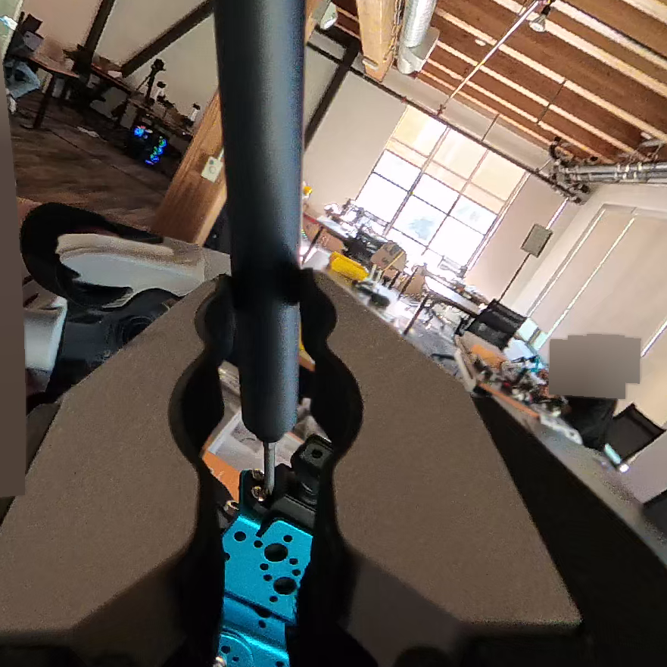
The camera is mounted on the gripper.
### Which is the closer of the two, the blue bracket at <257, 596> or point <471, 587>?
point <471, 587>

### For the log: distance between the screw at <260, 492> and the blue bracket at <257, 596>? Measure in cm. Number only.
3.6

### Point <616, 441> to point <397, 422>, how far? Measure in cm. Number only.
478.2

